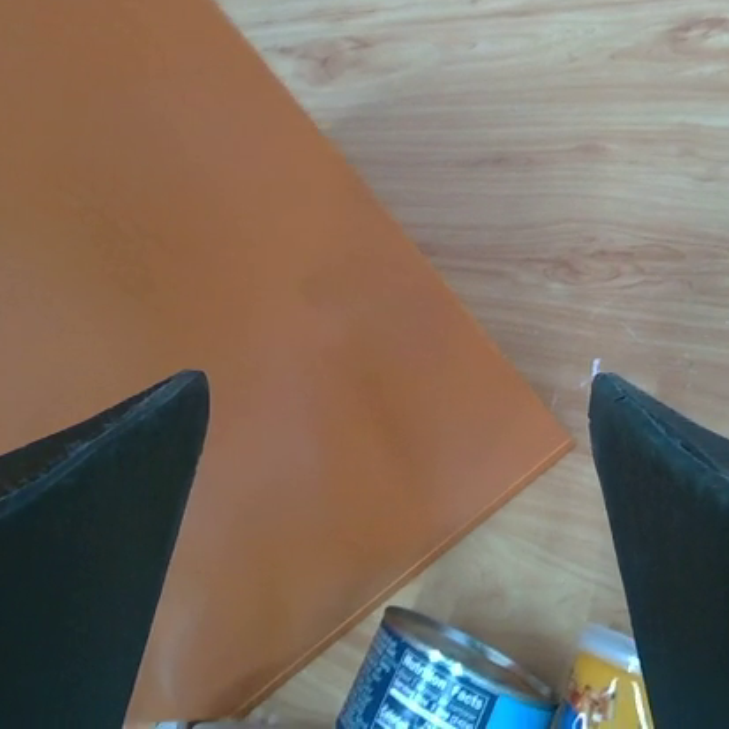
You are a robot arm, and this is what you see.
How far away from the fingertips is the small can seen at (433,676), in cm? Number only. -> 17.7
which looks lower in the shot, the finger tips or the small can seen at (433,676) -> the small can seen at (433,676)
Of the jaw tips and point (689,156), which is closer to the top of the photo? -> point (689,156)
